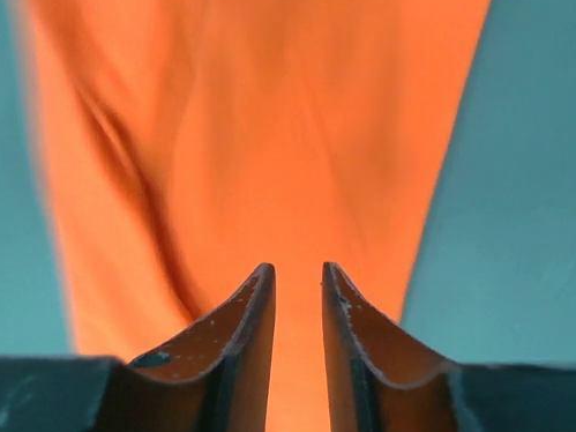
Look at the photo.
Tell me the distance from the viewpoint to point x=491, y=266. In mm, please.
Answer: 191 millimetres
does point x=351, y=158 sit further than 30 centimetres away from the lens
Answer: nope
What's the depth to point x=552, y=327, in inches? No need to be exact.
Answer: 7 inches
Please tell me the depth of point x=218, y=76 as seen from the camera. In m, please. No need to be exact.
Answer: 0.20 metres
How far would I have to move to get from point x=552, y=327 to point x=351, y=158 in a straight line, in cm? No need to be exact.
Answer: 11 centimetres
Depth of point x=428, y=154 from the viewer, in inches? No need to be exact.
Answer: 7 inches
